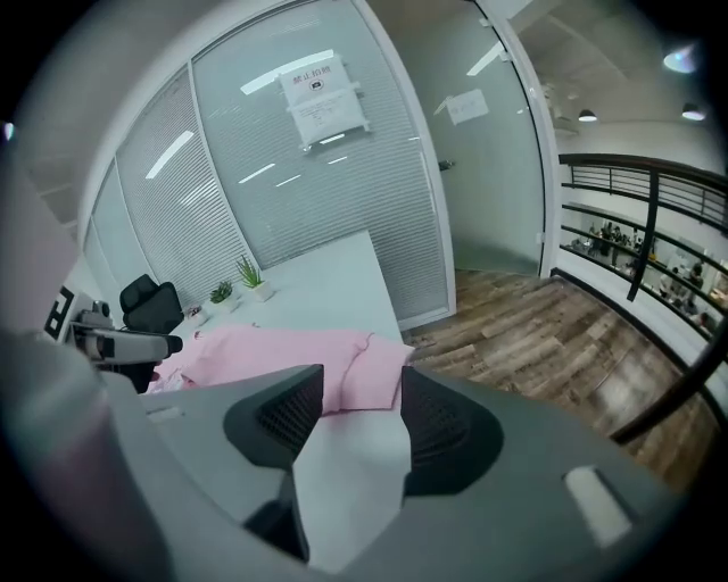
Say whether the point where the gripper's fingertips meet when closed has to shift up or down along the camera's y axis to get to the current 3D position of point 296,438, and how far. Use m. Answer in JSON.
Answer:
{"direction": "down", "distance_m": 0.018}

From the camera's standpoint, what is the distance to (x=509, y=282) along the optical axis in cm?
122.3

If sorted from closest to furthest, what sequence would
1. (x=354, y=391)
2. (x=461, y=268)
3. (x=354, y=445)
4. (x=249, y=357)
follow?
(x=354, y=445) < (x=354, y=391) < (x=249, y=357) < (x=461, y=268)

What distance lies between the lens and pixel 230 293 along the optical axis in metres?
0.449

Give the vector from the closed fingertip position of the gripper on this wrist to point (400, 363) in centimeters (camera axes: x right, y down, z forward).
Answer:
(3.9, 1.6, 3.5)

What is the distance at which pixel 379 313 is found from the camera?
229 mm

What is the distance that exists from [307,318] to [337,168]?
787 mm

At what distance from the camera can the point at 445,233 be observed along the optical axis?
90.4 cm

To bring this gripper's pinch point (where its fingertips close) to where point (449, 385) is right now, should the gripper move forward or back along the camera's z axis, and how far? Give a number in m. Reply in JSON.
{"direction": "back", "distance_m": 0.046}

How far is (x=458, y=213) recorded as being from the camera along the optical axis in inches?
52.77

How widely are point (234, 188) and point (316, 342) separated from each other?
1.038 m

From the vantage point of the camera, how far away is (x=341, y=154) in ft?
2.347

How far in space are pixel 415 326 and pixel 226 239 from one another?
4.516 feet

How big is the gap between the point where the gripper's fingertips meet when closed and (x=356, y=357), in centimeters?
6.7

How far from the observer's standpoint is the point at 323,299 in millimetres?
321

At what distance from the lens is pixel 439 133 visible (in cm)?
104.1

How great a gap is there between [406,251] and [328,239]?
17.48 inches

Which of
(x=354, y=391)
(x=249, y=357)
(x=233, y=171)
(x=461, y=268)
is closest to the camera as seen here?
(x=354, y=391)

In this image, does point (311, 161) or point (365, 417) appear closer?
point (365, 417)

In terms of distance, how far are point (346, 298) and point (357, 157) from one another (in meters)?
0.776

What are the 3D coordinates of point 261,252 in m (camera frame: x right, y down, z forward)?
(-0.611, -0.189, 0.916)

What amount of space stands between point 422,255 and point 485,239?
85.4cm

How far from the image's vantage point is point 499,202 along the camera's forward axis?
104.9cm

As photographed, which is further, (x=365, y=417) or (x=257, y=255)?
(x=257, y=255)

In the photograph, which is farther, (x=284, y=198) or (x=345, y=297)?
(x=284, y=198)

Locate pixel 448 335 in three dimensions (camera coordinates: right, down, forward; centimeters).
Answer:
(54.9, 33.4, 103.4)

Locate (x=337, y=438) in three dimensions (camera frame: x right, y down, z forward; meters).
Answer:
(-0.021, 0.118, 0.106)
